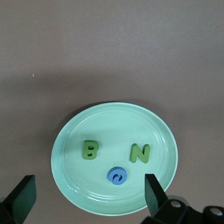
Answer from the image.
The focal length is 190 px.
remaining fingertip advance to the round blue letter seen at x=117, y=176 (inches):
5.5
gripper-frame vertical shift to the pale green plate seen at x=111, y=121 (inches):
up 1.1
forward distance from fingertips along the approach axis to the pale green plate seen at x=111, y=121 (inches):
5.2
end effector lateral offset to the pale green plate seen at x=111, y=121 (inches):
right 1.0
the round blue letter seen at x=117, y=176 left-right relation to gripper:
right
